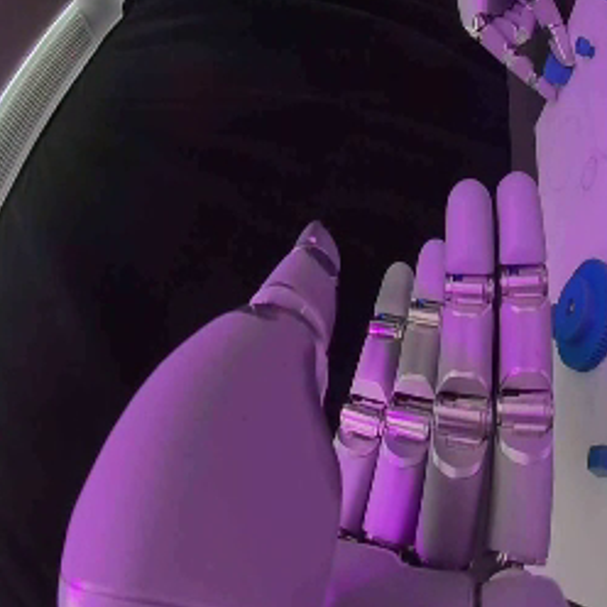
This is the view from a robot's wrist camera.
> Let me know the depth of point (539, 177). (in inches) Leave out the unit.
12.5
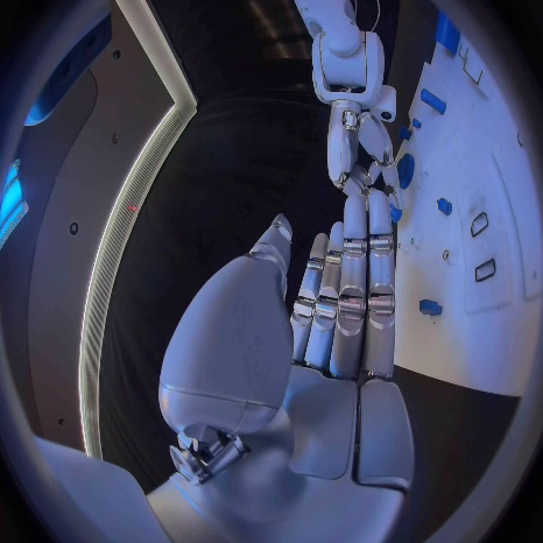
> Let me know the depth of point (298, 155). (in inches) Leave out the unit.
27.6
